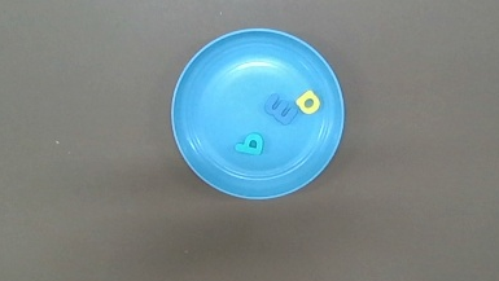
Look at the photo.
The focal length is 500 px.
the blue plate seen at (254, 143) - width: 8 inches
